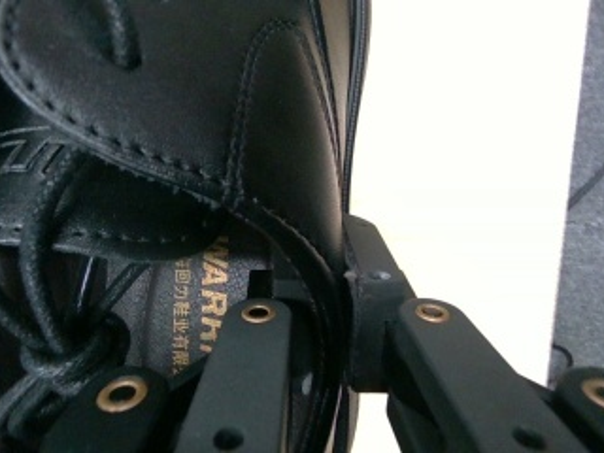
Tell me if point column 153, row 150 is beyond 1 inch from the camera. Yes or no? Yes
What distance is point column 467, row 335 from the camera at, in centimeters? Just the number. 7.1
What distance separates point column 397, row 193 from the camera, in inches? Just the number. 12.8
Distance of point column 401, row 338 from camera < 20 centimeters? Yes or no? Yes
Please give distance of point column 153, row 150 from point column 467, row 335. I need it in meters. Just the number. 0.060
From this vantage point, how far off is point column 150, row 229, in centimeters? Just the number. 7.5
